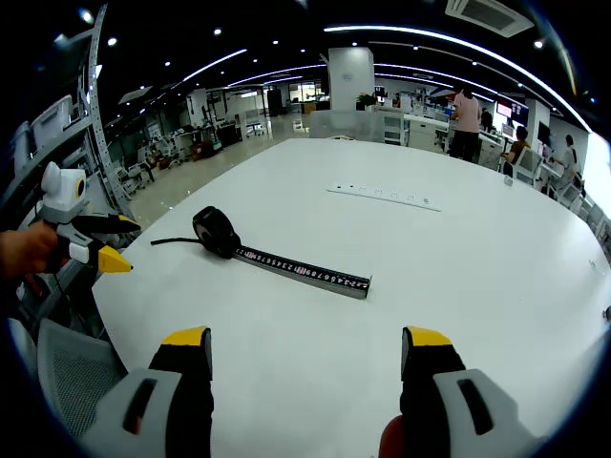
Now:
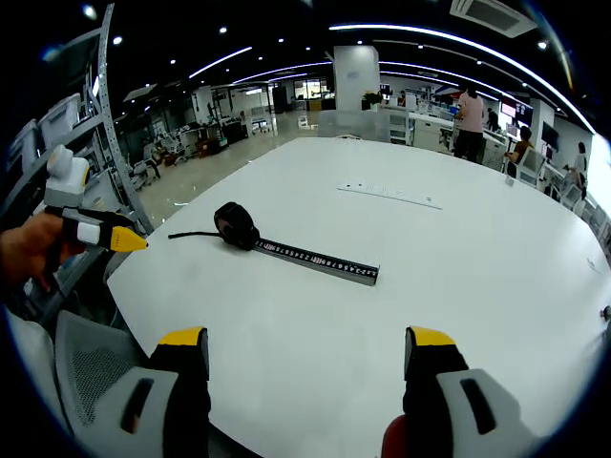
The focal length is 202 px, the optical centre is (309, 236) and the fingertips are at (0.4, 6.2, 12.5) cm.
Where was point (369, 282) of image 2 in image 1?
[359, 295]
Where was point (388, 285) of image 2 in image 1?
[380, 298]
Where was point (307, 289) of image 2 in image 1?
[290, 303]
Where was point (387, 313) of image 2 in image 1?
[380, 326]
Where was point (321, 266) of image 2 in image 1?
[305, 277]
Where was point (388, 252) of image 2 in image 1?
[381, 259]
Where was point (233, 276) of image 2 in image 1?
[214, 286]
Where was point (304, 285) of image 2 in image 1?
[289, 297]
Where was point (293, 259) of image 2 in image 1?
[275, 268]
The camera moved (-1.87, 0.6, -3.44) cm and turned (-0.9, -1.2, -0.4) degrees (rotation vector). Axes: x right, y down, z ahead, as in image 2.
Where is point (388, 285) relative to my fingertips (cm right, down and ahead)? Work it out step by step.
Same point in image 1: (380, 298)
Lens distortion: small
Corrected for the turn = (380, 298) rotated by (0.9, 1.2, 0.4) degrees = (384, 296)
Shift in y = 296 - 285 = 11 px
Pixels from centre = 296 - 236 = 60 px
Depth = (focal length * move down - pixels from centre * move ahead) / shift = (202 * 0.6 - 60 * (-3.44)) / 11 = (121.2 - (-206.4)) / 11 = 327.6 / 11 = 29.8 cm
Right of the camera: about 12.5 cm
Down from the camera: about 7.9 cm
From the fingertips = (right, down, depth) - fingertips = (12.5, 7.9, 29.8) - (0.4, 6.2, 12.5) = (12.1, 1.7, 17.3) cm
Would the fingertips close on that exact spot? no
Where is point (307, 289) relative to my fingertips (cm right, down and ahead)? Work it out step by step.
Same point in image 1: (290, 303)
Lens distortion: too large to triangulate
Depth: about 30.3 cm
Right of the camera: about -0.2 cm
Down from the camera: about 8.2 cm
From the fingertips = (right, down, depth) - fingertips = (-0.2, 8.2, 30.3) - (0.4, 6.2, 12.5) = (-0.6, 2.0, 17.8) cm
Would the fingertips close on that exact spot? no
